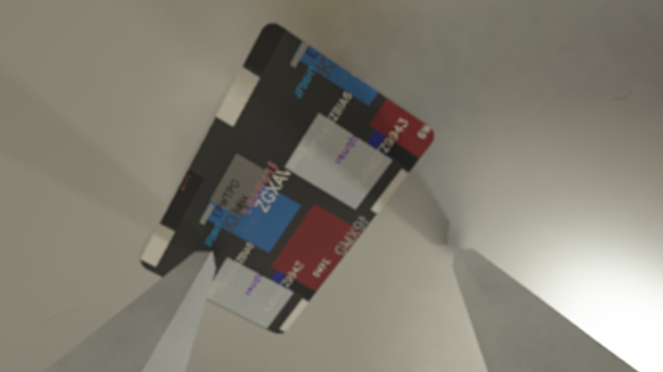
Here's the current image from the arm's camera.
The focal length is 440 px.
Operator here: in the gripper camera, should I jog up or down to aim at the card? Go up to aim at the card.
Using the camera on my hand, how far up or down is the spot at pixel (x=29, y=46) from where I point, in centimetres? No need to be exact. Moving 6cm up aligns it.
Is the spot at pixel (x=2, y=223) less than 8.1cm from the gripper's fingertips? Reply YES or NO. NO
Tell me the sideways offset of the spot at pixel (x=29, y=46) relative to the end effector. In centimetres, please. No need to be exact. Just about 8cm left.
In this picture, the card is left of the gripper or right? Going by the photo, left.
